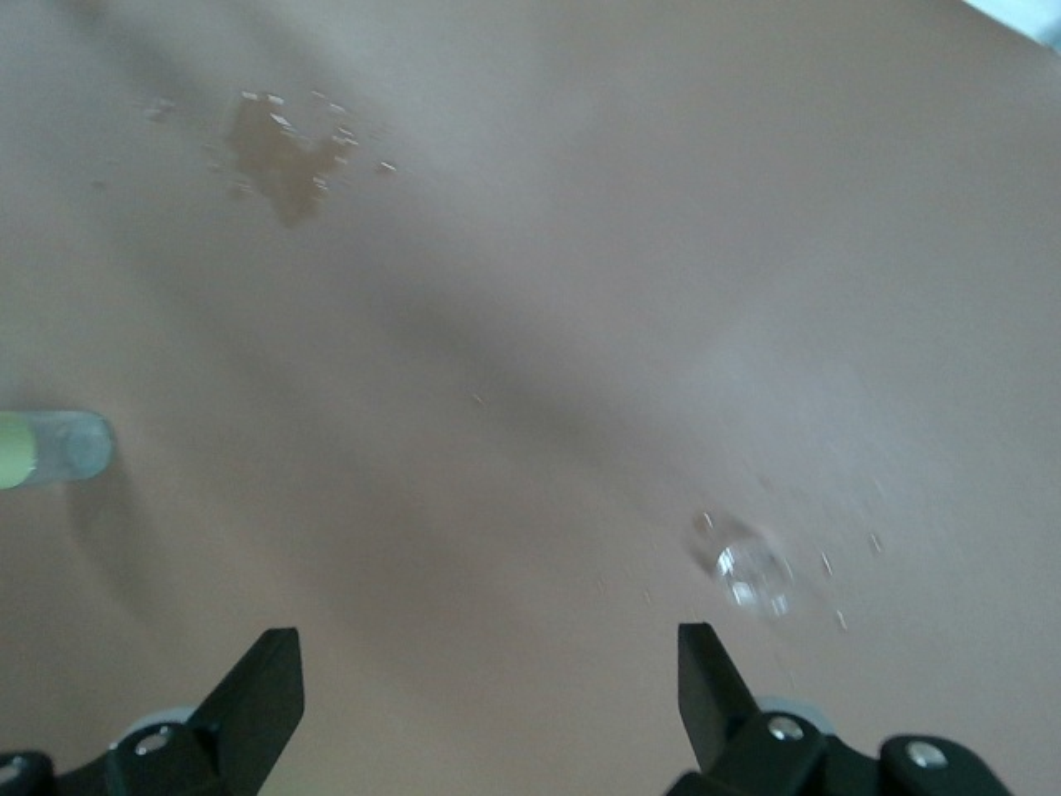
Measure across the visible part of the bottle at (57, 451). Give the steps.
Physical size ~ 6.8 cm
Endpoints: (57, 412), (57, 480)
Apparent size = 480 - 412 = 68 px
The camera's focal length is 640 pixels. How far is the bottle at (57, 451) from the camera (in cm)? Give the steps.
Distance from the camera = focal length * physical size / apparent size = 640 * 6.8 / 68 = 64.0 cm
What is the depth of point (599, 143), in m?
0.544
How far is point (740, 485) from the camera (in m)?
0.514
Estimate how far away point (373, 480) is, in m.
0.597
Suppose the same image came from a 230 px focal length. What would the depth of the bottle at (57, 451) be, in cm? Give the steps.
Distance from the camera = focal length * physical size / apparent size = 230 * 6.8 / 68 = 23.0 cm
